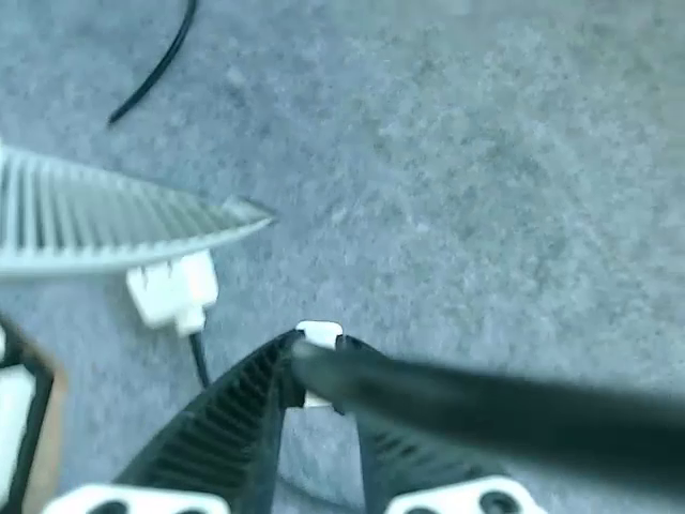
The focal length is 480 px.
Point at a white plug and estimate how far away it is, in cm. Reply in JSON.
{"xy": [172, 291], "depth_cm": 19.7}
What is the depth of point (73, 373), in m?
0.21
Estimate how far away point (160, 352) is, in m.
0.21
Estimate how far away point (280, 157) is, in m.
0.21
